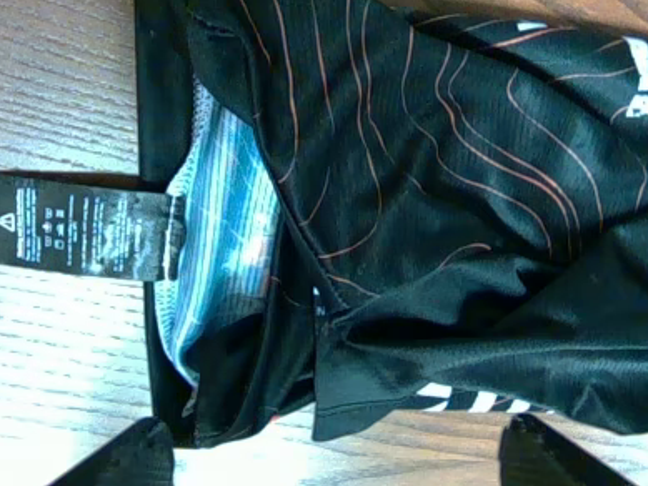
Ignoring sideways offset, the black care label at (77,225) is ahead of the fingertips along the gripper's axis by 0.085 m.
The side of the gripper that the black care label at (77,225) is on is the left.
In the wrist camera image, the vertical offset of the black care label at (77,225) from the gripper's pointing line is 0.006 m up.
